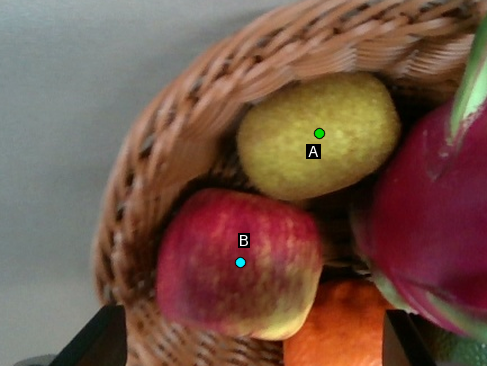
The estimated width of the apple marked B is 2.6 inches.
